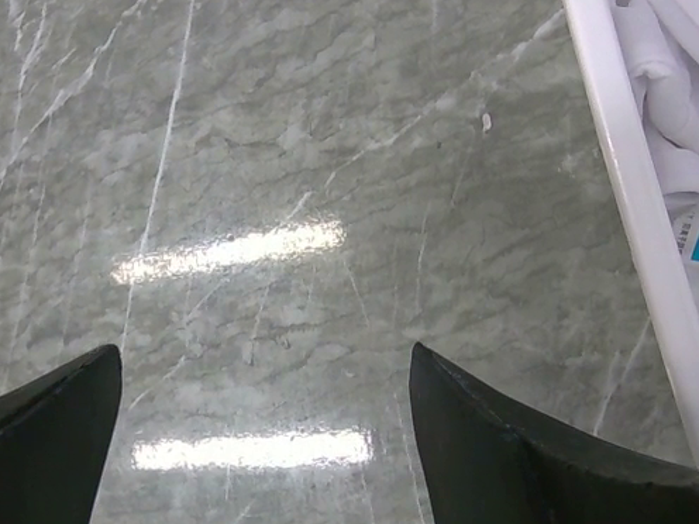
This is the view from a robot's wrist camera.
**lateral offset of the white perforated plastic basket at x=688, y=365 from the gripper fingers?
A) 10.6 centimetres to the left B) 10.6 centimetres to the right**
B

